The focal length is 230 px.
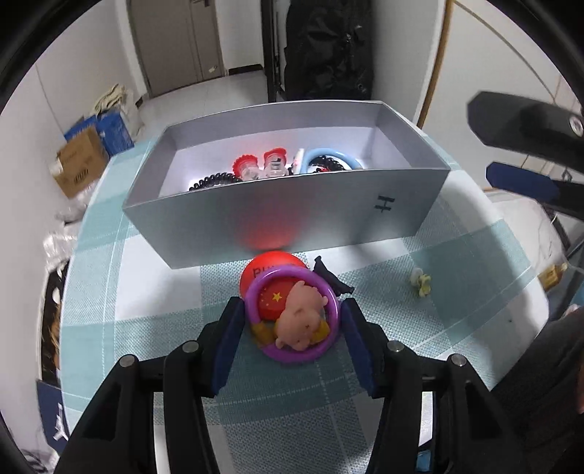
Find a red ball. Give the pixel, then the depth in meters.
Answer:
(279, 296), 0.118 meters

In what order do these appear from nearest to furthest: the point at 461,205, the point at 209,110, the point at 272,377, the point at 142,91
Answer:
the point at 272,377, the point at 461,205, the point at 209,110, the point at 142,91

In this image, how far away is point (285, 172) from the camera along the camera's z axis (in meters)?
0.17

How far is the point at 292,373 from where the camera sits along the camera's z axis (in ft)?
0.35

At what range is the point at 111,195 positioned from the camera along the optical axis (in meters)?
0.19

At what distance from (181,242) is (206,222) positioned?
0.03 meters

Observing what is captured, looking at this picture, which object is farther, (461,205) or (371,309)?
(461,205)

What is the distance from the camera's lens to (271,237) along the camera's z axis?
0.13 m

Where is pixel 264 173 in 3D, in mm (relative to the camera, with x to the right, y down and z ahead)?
(-23, -62, 177)

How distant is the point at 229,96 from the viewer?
135.8cm

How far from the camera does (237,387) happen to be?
10.2 centimetres

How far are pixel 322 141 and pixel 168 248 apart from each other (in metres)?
0.15

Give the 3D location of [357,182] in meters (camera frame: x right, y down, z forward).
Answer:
(0.032, -0.033, 0.104)

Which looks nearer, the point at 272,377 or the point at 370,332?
the point at 370,332

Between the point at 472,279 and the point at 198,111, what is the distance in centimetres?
165.9

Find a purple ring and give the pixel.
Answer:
(292, 314)

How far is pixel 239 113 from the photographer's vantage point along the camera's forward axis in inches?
5.91

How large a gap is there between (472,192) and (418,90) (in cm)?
25.7

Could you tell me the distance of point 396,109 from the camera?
0.37 m
